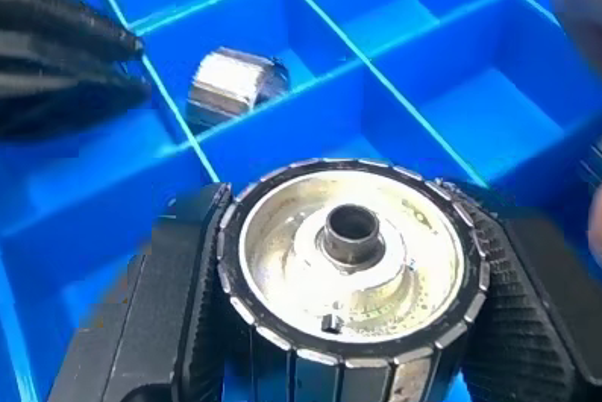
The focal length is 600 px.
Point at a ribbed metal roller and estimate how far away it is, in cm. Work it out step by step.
Location: (355, 269)
Opposite edges: (229, 302), (481, 302)
Size in the image = 481 - 229 = 252 px
Real size: about 3.1 cm
Distance from the camera = focal length * real size / size in the image = 600 * 3.1 / 252 = 7.4 cm
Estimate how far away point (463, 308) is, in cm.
7.3
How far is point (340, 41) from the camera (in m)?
0.18
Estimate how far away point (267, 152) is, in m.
0.17
